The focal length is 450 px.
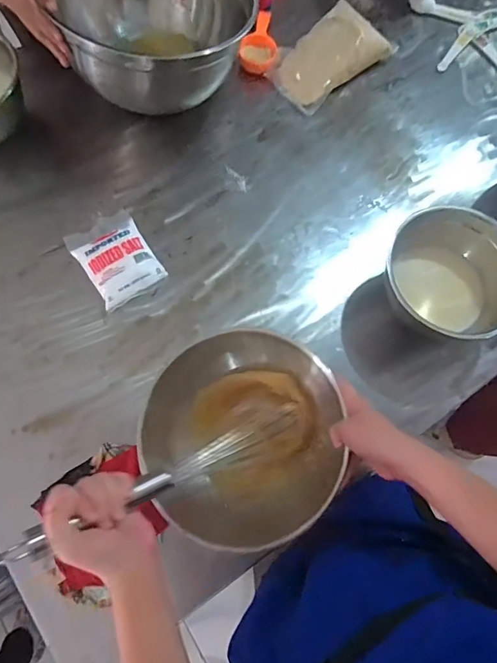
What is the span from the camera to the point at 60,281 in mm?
663

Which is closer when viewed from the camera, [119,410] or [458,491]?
[458,491]

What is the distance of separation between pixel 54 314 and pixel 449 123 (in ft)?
2.36

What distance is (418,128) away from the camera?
0.76 m

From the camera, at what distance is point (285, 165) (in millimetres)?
751

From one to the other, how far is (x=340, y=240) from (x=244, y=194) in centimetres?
17.2

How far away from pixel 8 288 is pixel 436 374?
63.5 centimetres

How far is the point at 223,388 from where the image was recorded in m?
0.57

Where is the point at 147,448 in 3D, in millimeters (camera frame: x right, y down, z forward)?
(-119, 138, 532)

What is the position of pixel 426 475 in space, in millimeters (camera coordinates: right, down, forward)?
(164, 133, 414)

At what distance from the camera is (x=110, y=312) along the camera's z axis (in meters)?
0.64

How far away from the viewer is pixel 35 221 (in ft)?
2.23

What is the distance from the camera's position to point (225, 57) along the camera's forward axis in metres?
0.68

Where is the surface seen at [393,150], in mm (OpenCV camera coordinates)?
(247, -308, 754)

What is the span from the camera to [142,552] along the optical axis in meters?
0.40

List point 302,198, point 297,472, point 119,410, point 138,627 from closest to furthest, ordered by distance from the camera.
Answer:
point 138,627, point 297,472, point 119,410, point 302,198

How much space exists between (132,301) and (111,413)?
0.16m

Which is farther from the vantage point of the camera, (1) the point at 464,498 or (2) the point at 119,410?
(2) the point at 119,410

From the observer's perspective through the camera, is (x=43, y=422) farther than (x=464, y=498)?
Yes

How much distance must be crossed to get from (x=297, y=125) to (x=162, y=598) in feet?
2.33

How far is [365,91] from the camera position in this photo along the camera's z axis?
769mm

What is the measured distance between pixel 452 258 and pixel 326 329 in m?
0.21

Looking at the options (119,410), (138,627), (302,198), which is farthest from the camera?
(302,198)
